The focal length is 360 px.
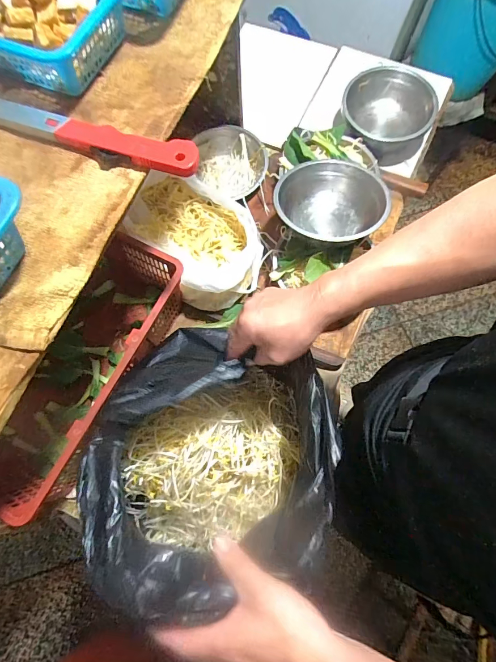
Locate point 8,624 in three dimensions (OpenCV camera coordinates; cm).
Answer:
(-82.7, 101.3, 111.3)

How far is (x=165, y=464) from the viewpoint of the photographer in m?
0.494

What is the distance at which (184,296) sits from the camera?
66.4 centimetres

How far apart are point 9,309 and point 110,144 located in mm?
207

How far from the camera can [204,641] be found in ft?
0.993

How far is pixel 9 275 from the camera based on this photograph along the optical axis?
1.190ft

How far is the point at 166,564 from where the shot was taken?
33.4cm

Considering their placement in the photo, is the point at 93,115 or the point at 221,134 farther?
the point at 221,134

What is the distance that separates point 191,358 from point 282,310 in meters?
0.193

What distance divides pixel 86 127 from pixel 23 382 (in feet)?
0.939

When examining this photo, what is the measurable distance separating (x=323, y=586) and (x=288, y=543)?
5.5 centimetres

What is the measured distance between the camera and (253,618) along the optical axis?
29.4 cm

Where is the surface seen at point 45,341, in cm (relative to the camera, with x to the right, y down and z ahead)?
(-20.0, 1.2, 34.2)

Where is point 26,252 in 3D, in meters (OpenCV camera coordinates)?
(-0.232, -0.080, 0.370)

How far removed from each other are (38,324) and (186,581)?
0.946 ft

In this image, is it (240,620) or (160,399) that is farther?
(160,399)

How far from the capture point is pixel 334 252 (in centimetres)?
65.8

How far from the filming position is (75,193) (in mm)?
395

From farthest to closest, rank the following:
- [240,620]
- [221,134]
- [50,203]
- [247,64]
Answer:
[247,64] > [221,134] > [50,203] > [240,620]

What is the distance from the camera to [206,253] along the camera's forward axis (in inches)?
27.84

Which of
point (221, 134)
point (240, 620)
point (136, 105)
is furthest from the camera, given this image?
point (221, 134)

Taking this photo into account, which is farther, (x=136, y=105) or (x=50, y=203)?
(x=136, y=105)

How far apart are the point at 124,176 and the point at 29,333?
7.86 inches
